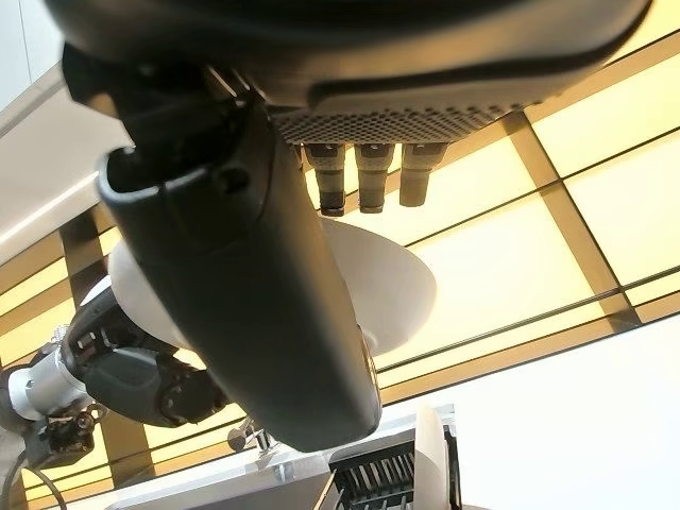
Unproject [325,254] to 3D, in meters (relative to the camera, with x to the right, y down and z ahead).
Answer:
(-0.003, -0.003, 0.080)

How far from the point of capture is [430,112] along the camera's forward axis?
6.5 cm

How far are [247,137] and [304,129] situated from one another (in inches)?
0.86

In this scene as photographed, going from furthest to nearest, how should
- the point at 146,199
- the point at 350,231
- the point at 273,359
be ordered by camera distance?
1. the point at 350,231
2. the point at 273,359
3. the point at 146,199

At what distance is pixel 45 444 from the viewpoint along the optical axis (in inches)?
12.57

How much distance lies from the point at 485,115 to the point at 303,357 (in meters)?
0.07

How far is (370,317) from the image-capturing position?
141 millimetres

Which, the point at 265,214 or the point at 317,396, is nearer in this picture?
the point at 265,214

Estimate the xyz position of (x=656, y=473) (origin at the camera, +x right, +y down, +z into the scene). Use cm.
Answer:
(29.3, 19.3, 29.0)

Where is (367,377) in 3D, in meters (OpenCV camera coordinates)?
(0.009, 0.035, 0.100)

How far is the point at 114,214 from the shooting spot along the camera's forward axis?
61 mm

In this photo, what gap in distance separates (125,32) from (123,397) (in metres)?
0.29

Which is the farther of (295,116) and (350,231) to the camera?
(350,231)

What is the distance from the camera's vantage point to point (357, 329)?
0.10 meters

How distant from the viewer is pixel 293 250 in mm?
69

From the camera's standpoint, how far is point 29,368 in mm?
318

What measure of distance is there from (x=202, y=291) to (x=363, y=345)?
0.05 metres

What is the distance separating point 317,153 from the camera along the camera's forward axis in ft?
0.36

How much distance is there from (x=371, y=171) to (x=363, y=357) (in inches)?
3.00

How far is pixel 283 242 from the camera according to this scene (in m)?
0.07

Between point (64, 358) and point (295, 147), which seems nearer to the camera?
point (295, 147)

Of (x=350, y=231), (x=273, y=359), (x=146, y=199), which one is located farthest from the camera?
(x=350, y=231)

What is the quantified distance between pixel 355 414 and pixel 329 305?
42 millimetres
